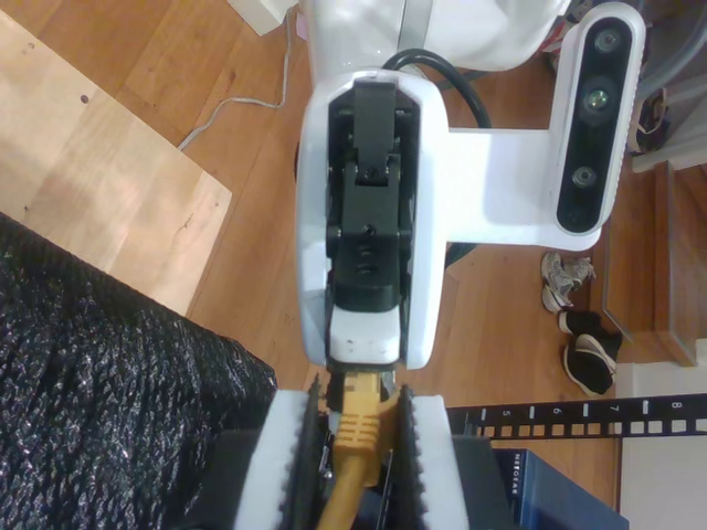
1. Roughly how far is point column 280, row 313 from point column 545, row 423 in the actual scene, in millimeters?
Point column 280, row 313 and point column 545, row 423 are 1359 mm apart.
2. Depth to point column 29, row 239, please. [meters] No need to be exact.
From the lens, point column 29, row 239 is about 0.48 m away.
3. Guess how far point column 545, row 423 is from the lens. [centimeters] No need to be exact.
Measured from the camera, point column 545, row 423 is 54 cm away.
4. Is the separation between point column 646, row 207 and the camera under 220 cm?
No
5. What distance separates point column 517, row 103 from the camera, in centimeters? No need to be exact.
Point column 517, row 103 is at a depth of 310 cm.
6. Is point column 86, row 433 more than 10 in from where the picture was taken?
Yes
